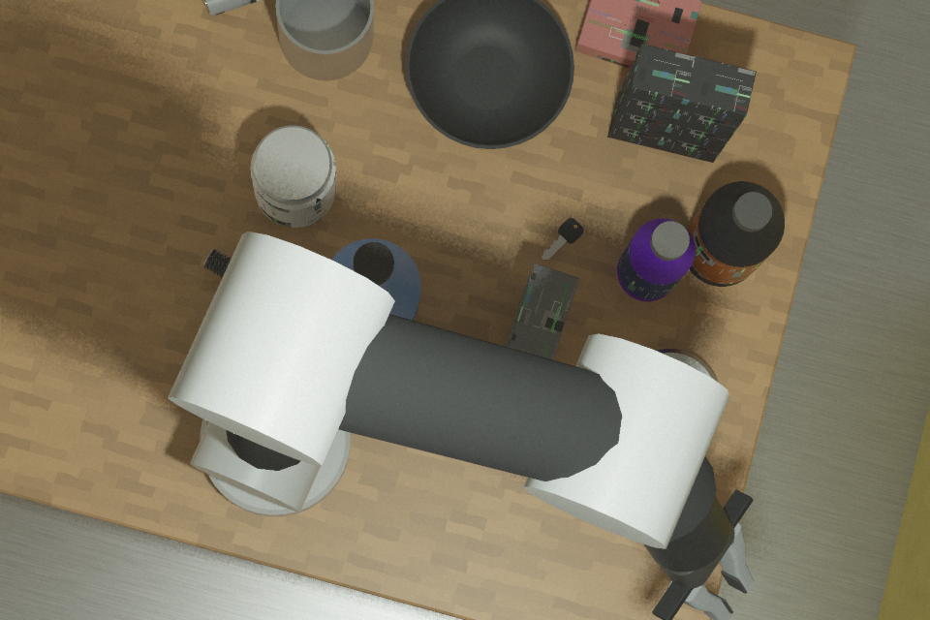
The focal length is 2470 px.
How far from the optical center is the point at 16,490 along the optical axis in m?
2.08

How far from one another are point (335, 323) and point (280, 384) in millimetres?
47

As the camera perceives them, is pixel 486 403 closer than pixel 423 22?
Yes

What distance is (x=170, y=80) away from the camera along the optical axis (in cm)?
213.3

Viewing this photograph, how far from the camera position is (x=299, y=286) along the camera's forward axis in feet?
4.50

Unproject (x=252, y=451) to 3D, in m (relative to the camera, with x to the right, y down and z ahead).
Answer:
(-0.152, 0.102, 1.769)

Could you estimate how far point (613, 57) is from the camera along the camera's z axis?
2.13m

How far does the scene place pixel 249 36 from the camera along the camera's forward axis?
2.14m

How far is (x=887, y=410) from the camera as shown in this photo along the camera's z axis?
9.812 ft

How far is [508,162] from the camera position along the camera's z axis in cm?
213.6

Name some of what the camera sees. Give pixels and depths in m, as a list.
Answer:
- box (636,25): 2.132 m
- bottle (656,260): 1.992 m

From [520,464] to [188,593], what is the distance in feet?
4.96

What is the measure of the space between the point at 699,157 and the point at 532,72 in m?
0.16

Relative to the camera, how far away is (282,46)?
211.5cm

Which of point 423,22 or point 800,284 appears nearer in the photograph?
point 423,22

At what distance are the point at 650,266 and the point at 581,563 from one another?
0.27m

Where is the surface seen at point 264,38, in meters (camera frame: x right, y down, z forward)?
(-0.173, -0.235, 2.142)

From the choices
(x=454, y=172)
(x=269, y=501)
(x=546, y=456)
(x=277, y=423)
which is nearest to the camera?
(x=277, y=423)
